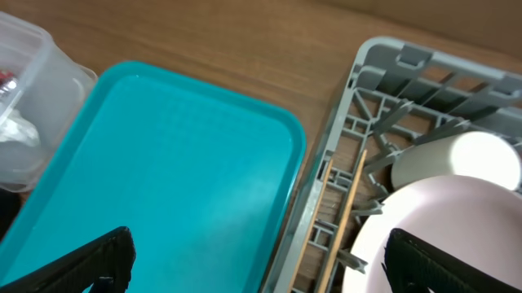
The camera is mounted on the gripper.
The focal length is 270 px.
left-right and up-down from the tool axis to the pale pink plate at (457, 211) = Right: 17.3 cm, down: 7.6 cm.
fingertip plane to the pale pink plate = 11.3 cm.
